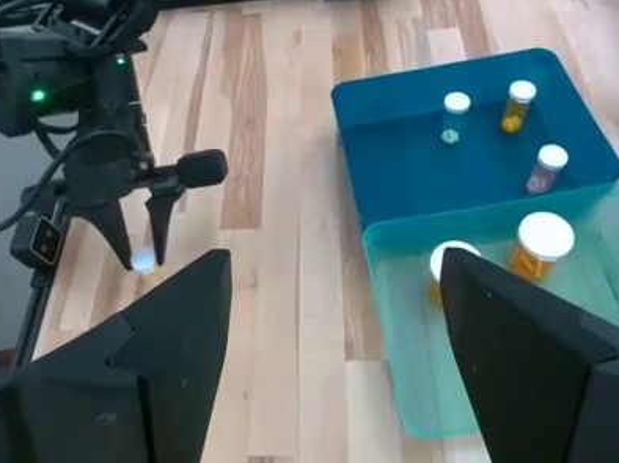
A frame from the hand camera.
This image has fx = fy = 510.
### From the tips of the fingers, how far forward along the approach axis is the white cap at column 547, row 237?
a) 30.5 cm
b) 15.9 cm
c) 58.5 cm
a

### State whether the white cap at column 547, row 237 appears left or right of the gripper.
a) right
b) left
a

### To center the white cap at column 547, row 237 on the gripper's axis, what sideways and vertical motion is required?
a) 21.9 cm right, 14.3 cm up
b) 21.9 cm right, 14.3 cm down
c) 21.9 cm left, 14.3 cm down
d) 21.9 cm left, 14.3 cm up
b

